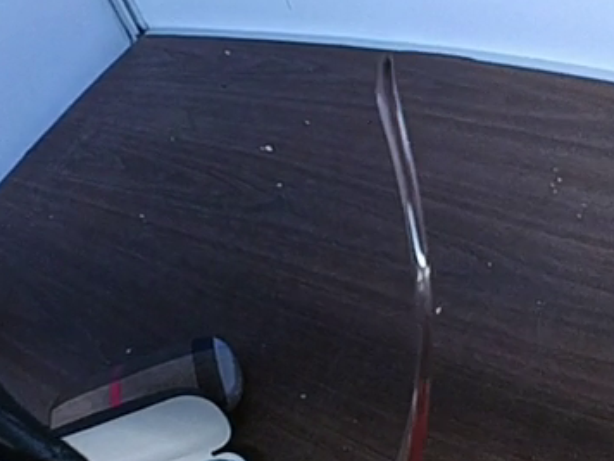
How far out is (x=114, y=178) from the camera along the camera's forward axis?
62.1 centimetres

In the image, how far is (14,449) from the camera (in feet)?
0.565

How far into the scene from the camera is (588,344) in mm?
357

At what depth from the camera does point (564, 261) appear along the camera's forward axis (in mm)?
402

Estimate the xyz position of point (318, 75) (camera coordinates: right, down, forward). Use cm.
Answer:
(1.2, -17.2, 63.3)

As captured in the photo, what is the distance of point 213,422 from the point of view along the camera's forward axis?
360mm

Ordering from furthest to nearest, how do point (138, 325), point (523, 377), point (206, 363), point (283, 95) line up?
point (283, 95)
point (138, 325)
point (206, 363)
point (523, 377)

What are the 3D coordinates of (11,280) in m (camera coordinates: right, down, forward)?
(-0.314, 0.054, 0.567)

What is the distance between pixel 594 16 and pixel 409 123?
212 mm

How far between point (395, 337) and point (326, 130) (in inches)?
9.48

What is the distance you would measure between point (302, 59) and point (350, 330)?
1.201 ft

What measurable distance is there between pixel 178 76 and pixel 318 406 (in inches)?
19.30

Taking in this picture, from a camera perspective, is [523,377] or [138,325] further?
[138,325]

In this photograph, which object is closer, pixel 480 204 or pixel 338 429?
pixel 338 429

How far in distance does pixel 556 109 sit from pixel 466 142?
0.094 metres

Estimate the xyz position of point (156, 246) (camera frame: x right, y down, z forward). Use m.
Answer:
(-0.140, 0.015, 0.534)

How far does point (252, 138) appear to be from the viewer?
0.594 m

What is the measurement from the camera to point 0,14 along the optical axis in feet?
2.258

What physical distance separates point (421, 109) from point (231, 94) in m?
0.228

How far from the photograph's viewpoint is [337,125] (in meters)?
0.568

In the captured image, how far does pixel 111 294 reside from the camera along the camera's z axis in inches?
20.21

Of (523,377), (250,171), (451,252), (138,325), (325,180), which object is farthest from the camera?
(250,171)

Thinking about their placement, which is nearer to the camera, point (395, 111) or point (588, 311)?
point (588, 311)
